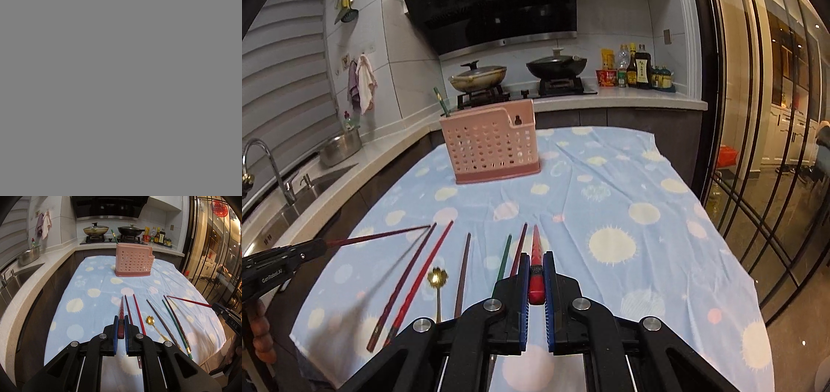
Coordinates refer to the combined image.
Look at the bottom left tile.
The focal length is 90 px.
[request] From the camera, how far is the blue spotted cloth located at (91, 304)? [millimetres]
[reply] 283 millimetres
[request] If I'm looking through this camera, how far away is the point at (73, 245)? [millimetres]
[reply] 782 millimetres
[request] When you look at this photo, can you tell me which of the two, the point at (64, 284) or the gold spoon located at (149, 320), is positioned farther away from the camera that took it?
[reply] The point at (64, 284)
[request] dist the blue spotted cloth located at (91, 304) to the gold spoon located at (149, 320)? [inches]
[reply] 7.3 inches
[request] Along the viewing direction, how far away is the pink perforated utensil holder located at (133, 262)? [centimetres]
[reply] 39.7 centimetres
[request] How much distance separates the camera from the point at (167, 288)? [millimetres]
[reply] 387 millimetres
